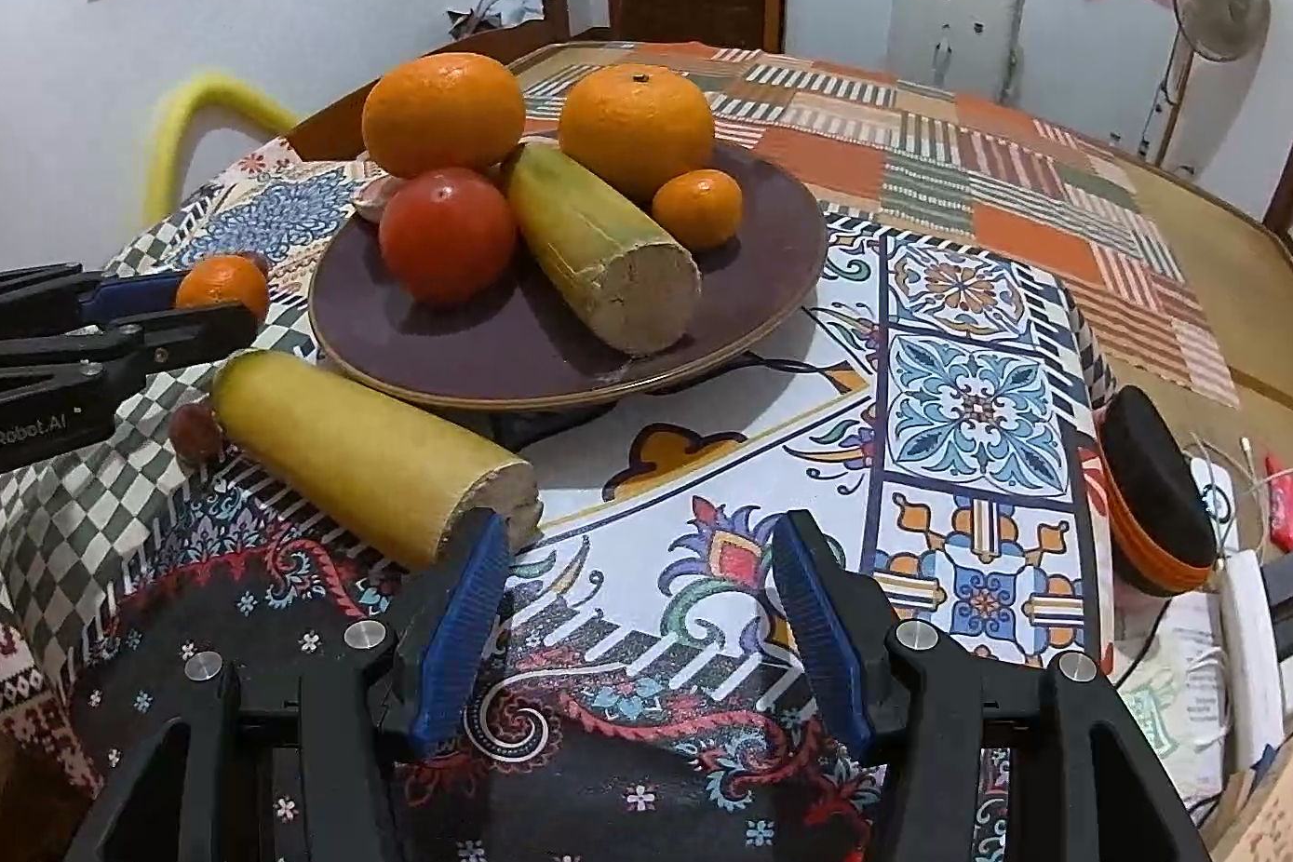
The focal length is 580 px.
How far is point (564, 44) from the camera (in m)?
1.209
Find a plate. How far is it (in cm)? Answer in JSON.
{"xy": [515, 348], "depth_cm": 17.8}
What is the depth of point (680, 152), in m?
0.214
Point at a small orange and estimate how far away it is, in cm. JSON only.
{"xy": [696, 205], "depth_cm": 19.3}
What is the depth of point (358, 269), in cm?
20.7
